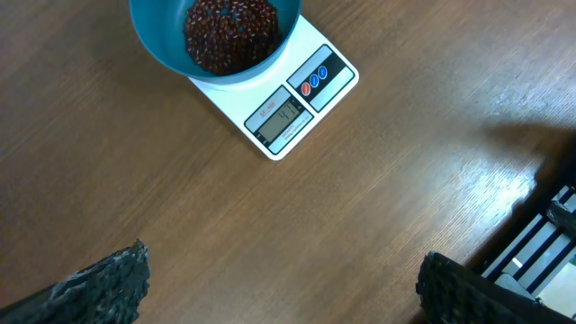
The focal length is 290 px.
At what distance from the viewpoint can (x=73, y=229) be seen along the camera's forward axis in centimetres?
36.4

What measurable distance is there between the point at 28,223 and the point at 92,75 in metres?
0.206

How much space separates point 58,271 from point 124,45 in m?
0.300

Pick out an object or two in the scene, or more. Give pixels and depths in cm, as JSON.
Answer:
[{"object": "bowl", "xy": [154, 40], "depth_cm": 29.3}]

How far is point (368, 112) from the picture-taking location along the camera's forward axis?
371mm

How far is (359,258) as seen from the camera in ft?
1.165

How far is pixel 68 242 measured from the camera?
36.3 centimetres

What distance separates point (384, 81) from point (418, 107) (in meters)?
0.054

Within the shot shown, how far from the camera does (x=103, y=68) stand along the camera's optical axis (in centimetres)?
38.3

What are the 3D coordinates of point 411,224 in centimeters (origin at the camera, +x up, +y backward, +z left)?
(-7.6, -35.8, -15.1)

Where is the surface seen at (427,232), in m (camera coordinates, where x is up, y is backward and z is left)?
(-0.086, -0.357, -0.169)

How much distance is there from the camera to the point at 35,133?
37.7cm

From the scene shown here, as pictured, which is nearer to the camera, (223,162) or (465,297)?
(465,297)

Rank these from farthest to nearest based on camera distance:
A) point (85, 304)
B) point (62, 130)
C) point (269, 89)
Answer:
point (62, 130) → point (269, 89) → point (85, 304)

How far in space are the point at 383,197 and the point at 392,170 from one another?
0.036 meters

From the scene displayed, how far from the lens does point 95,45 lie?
386mm

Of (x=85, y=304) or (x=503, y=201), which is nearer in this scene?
(x=85, y=304)

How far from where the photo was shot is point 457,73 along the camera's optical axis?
0.373 meters
